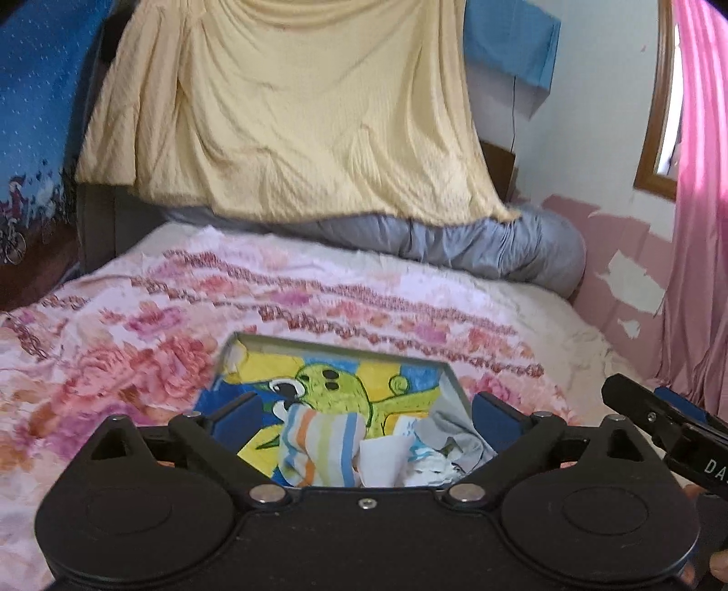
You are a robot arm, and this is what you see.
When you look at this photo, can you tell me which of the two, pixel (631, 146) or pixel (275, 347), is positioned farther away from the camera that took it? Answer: Pixel (631, 146)
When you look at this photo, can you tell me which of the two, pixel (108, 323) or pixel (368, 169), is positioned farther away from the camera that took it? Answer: Pixel (368, 169)
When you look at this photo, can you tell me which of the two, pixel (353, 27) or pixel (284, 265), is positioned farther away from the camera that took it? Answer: Pixel (353, 27)
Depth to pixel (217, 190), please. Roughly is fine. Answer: 94 cm
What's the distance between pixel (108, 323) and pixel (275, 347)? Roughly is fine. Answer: 29 cm
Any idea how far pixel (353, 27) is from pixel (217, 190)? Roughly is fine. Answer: 94 cm
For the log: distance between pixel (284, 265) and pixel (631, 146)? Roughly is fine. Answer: 133 cm
